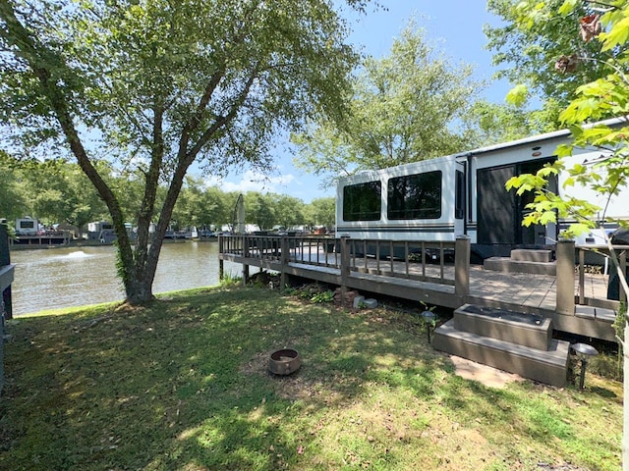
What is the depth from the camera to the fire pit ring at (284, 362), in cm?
310.9
